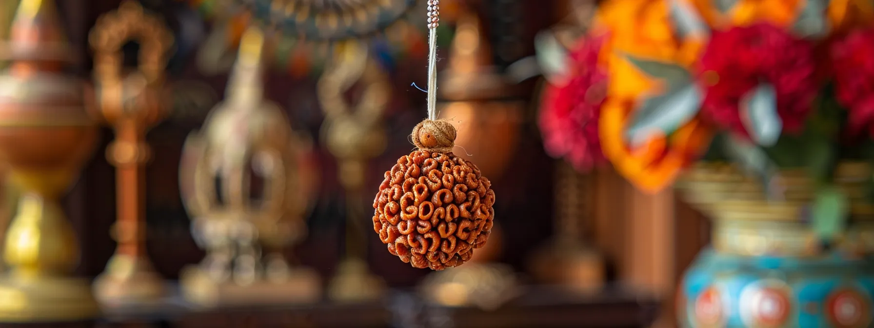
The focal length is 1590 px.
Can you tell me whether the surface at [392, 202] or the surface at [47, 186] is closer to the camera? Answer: Comparing the surface at [392, 202] and the surface at [47, 186], the smaller distance from the camera belongs to the surface at [392, 202].
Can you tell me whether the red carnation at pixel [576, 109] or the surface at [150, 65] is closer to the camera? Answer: Comparing the red carnation at pixel [576, 109] and the surface at [150, 65], the smaller distance from the camera belongs to the red carnation at pixel [576, 109].
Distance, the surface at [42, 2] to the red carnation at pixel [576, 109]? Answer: The surface at [42, 2] and the red carnation at pixel [576, 109] are 368 millimetres apart.
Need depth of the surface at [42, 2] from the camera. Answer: In camera coordinates, the surface at [42, 2] has a depth of 1060 millimetres.
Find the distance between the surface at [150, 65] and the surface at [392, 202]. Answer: The vector from the surface at [150, 65] to the surface at [392, 202] has a length of 631 millimetres.
